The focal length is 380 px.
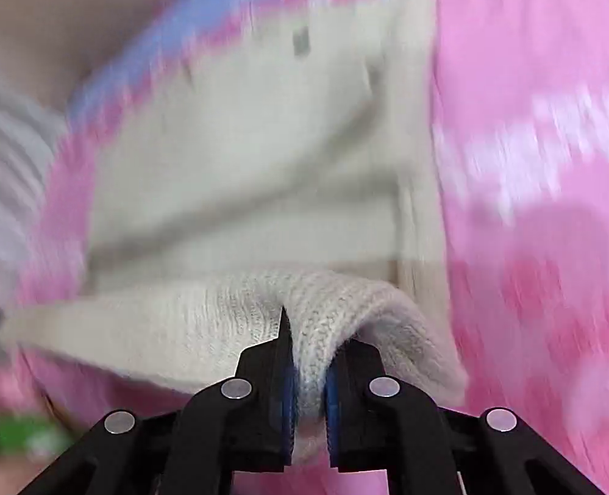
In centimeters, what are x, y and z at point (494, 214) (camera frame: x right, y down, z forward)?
(11.9, -1.9, 21.6)

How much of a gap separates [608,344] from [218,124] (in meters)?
0.40

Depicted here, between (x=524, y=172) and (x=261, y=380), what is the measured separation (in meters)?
0.21

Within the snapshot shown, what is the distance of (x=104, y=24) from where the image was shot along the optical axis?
2.180 feet

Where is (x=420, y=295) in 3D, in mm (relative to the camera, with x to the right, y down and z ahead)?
(73, 31, 228)

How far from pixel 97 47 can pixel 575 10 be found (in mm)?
953

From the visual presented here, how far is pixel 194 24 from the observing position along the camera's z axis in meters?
0.54

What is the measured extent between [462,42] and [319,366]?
0.28 metres

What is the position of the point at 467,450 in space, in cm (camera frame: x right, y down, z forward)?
(3.4, 4.4, 6.6)

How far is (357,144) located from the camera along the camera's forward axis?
0.917 feet

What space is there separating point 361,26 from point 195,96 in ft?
0.76

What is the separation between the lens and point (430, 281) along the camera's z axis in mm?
228

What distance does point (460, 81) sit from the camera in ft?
0.82

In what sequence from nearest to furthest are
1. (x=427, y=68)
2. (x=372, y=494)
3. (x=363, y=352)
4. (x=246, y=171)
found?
(x=363, y=352) < (x=372, y=494) < (x=427, y=68) < (x=246, y=171)

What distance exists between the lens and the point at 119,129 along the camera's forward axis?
0.56 metres

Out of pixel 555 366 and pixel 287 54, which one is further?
pixel 287 54

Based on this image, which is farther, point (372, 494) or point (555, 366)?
point (372, 494)

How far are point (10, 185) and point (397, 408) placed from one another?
1014 mm

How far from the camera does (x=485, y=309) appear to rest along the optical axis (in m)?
0.21

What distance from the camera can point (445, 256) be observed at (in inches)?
8.97

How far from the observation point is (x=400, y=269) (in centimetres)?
24.0

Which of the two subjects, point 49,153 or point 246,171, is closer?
point 246,171

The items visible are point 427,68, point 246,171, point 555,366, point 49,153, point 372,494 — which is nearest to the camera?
point 555,366
